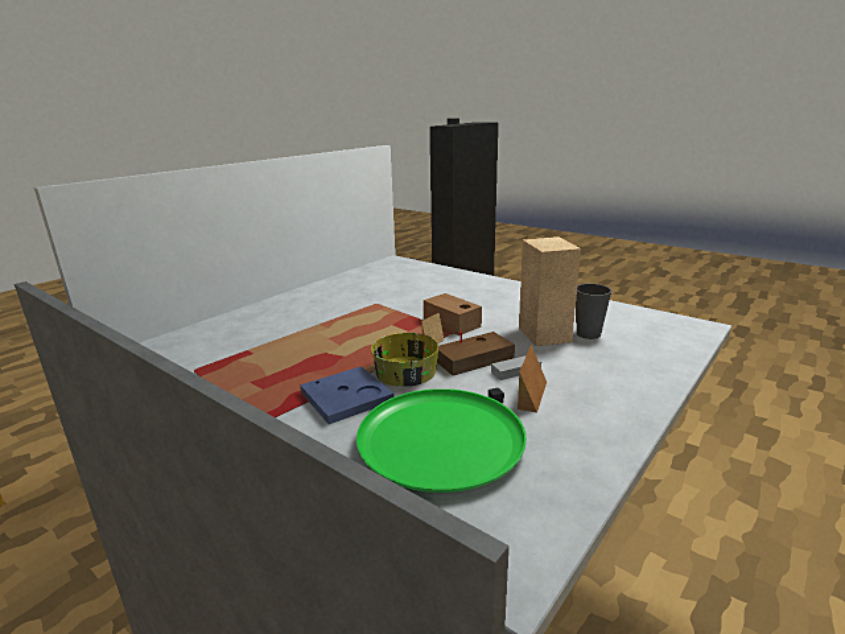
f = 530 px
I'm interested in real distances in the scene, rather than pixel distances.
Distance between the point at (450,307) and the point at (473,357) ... 21 cm
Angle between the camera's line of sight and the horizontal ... 23 degrees
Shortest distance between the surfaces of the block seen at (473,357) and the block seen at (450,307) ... 8 cm
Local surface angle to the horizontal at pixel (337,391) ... 4 degrees
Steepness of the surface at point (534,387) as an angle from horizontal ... 66 degrees
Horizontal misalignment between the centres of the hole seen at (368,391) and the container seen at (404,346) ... 12 cm
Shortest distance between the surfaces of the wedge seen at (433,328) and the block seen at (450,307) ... 4 cm
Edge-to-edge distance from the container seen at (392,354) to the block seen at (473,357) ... 1 cm
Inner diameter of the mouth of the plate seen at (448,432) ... 26 cm
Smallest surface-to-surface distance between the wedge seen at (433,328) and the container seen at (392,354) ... 5 cm
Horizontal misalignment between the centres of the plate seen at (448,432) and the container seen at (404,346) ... 24 cm
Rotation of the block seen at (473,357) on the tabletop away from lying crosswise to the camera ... 28 degrees
